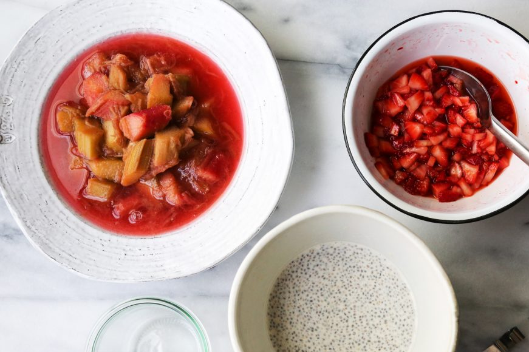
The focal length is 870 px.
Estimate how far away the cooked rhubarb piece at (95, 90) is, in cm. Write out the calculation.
Edges: (83, 97), (106, 75)
Physical size ~ 2.4 cm
Size in the image = sqrt((106 - 83)**2 + (97 - 75)**2) = 32 px
Depth = focal length * physical size / size in the image = 870 * 2.4 / 32 = 65.2 cm
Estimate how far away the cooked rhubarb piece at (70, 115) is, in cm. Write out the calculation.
Edges: (69, 101), (69, 134)
Physical size ~ 2.5 cm
Size in the image = 134 - 101 = 33 px
Depth = focal length * physical size / size in the image = 870 * 2.5 / 33 = 65.9 cm
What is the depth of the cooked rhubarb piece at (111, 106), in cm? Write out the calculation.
Edges: (89, 106), (129, 106)
Physical size ~ 3.0 cm
Size in the image = 129 - 89 = 40 px
Depth = focal length * physical size / size in the image = 870 * 3.0 / 40 = 65.2 cm
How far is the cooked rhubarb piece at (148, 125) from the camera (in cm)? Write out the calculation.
Edges: (121, 131), (172, 112)
Physical size ~ 4.0 cm
Size in the image = sqrt((172 - 121)**2 + (131 - 112)**2) = 54 px
Depth = focal length * physical size / size in the image = 870 * 4.0 / 54 = 64.4 cm
